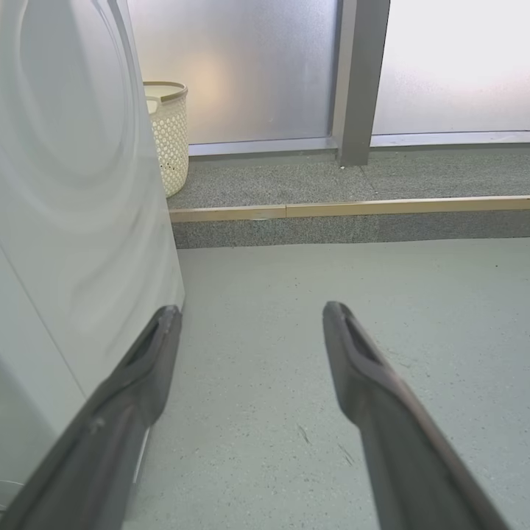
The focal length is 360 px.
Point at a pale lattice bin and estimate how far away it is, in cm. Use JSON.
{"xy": [166, 94], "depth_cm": 84.7}
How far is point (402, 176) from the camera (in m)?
1.056
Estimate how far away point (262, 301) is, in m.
0.861
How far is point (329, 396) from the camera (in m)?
0.639
